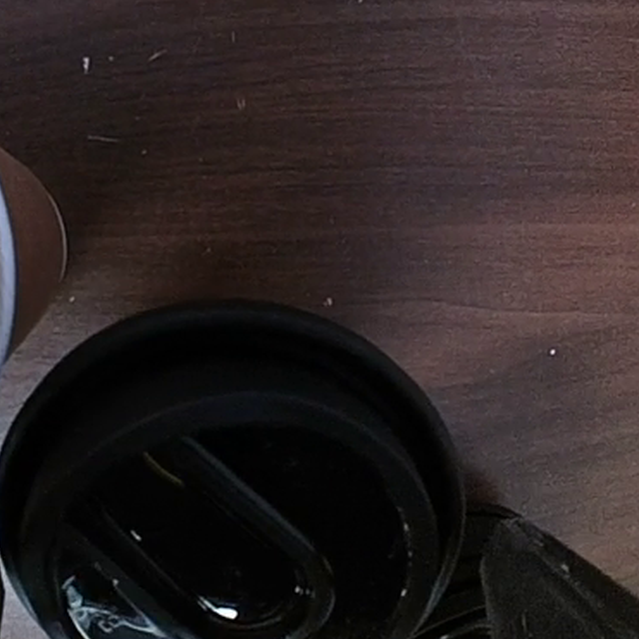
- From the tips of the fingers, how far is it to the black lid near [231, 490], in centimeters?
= 2.2
